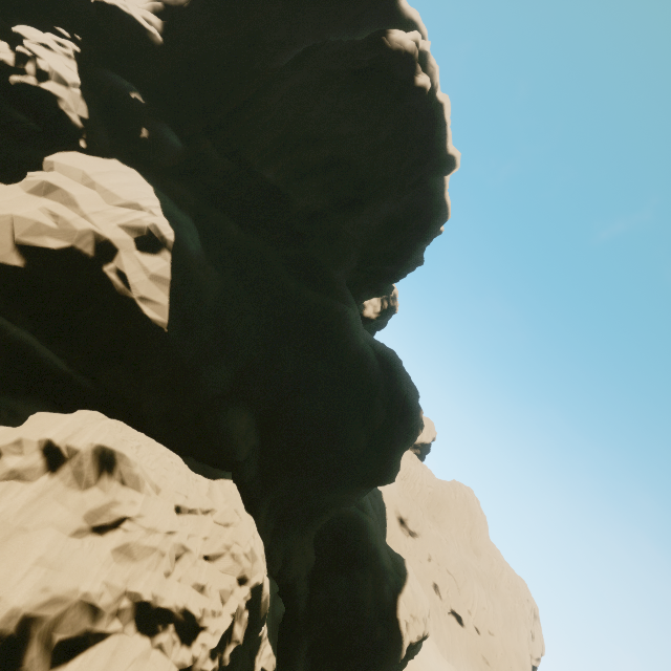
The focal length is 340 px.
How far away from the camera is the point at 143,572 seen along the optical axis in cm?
1182

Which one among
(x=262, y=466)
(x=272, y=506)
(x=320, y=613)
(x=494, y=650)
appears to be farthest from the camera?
(x=494, y=650)

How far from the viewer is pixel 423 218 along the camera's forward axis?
3934 cm

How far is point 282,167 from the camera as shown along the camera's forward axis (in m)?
28.7

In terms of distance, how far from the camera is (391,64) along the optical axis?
2422cm

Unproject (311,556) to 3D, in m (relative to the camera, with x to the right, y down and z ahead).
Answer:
(-2.23, 20.82, 31.66)

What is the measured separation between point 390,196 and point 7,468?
32.0 metres

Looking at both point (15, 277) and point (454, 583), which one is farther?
point (454, 583)

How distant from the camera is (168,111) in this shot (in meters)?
22.7

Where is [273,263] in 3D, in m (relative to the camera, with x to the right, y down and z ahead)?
(-5.35, -6.15, 28.75)

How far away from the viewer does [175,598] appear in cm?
1234

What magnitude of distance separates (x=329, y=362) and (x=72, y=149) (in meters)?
22.9

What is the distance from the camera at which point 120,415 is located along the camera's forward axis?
776 inches

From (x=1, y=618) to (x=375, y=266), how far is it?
38.6 metres

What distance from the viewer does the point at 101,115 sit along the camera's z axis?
1900 centimetres

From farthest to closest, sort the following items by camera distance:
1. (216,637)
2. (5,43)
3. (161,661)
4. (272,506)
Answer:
(272,506) → (5,43) → (216,637) → (161,661)

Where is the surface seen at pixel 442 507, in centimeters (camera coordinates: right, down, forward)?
(2510, 4029, 7838)

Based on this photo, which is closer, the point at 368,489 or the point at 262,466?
the point at 262,466

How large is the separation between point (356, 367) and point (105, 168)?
79.5ft

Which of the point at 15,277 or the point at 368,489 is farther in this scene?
the point at 368,489

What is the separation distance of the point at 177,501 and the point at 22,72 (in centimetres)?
2131

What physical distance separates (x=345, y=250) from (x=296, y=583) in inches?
1204

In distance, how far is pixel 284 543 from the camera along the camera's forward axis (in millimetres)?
28047
